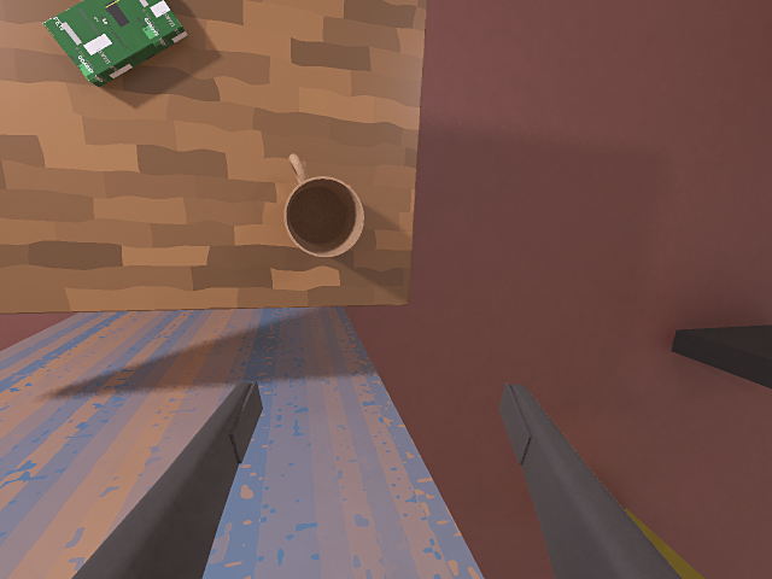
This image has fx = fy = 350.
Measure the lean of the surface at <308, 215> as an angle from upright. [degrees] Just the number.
90
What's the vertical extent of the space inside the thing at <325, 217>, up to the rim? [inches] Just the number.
4.0
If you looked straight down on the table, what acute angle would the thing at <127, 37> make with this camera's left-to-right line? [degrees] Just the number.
32
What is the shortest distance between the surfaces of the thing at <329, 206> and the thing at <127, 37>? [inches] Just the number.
6.5
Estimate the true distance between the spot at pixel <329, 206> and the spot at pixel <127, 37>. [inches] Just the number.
10.2
